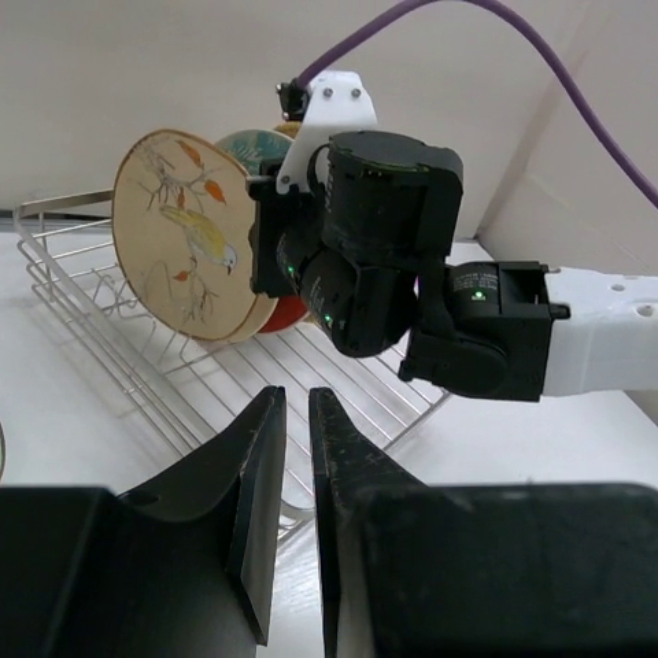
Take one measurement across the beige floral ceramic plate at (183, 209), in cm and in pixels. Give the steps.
Real size ≈ 19.4 cm
Edges: (162, 130), (210, 338)
Size in pixels = √((210 − 162)² + (338 − 130)²) = 213 px
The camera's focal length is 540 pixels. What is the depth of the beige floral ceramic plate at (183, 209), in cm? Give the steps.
Depth = focal length × real size / size in pixels = 540 × 19.4 / 213 = 49.2 cm
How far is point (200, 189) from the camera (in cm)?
48.8
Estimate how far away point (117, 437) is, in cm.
48.0
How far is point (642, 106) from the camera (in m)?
0.81
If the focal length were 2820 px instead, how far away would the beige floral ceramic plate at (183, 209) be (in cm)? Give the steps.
Depth = focal length × real size / size in pixels = 2820 × 19.4 / 213 = 256.8 cm
